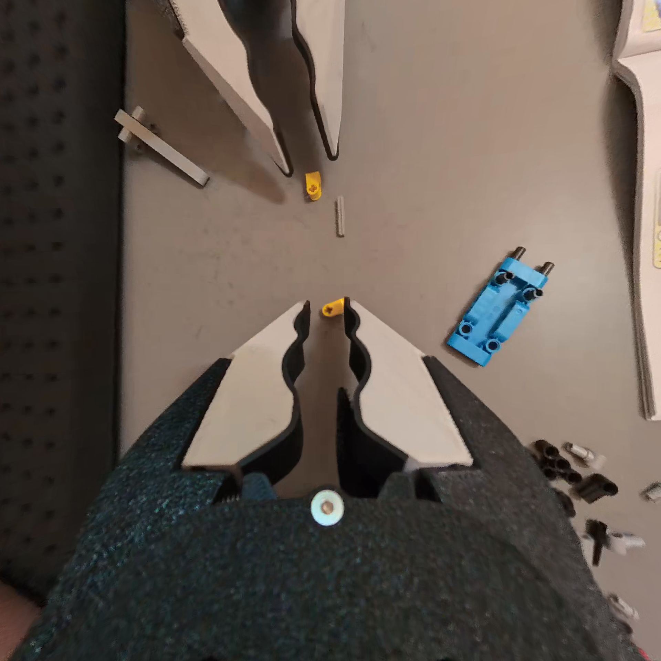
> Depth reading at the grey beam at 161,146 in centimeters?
Approximately 18.1 cm
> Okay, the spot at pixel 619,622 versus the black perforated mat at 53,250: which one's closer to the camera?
The spot at pixel 619,622
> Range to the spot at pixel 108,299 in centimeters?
Approximately 18.8 cm
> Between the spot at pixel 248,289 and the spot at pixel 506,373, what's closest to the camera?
The spot at pixel 506,373
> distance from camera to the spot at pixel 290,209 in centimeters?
Approximately 17.7 cm
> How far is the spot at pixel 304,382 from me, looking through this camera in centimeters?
Approximately 17.5 cm
